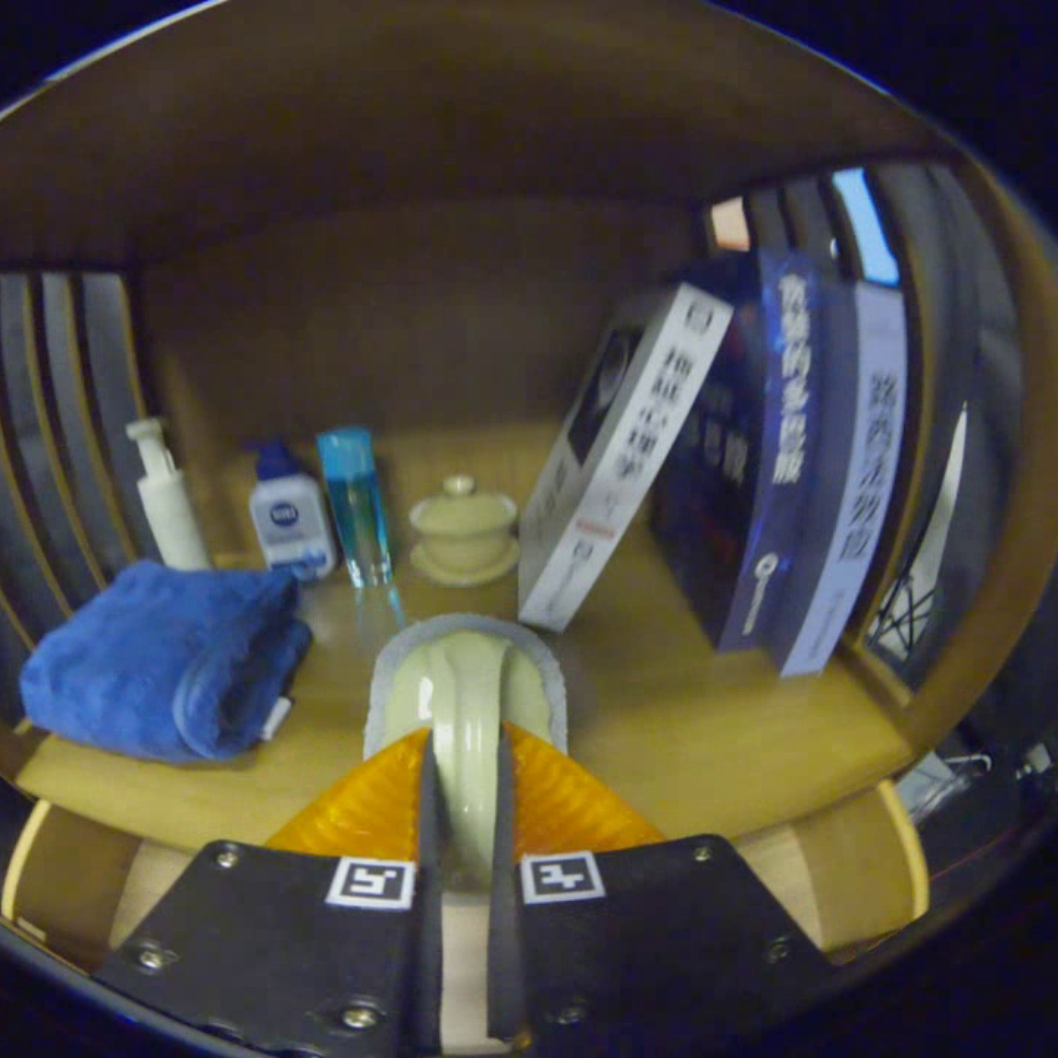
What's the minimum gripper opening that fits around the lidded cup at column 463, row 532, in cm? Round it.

Approximately 8 cm

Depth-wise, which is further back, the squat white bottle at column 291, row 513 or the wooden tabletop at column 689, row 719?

The squat white bottle

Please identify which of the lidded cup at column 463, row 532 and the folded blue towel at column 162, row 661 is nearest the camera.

The folded blue towel

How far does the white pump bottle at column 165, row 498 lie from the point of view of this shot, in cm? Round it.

Approximately 34 cm

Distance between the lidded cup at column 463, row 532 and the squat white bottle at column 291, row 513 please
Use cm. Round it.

Approximately 15 cm

